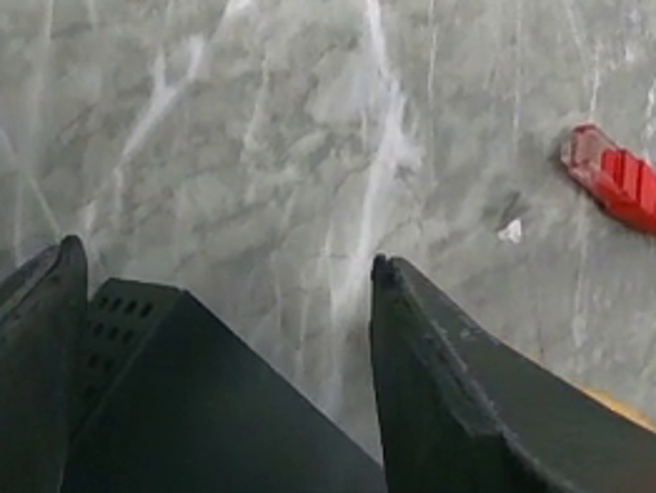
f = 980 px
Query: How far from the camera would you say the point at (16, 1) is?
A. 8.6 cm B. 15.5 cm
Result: B. 15.5 cm
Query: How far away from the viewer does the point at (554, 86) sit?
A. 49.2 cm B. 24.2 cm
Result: B. 24.2 cm
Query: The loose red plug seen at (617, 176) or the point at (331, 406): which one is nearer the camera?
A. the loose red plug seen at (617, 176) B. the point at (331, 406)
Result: B. the point at (331, 406)
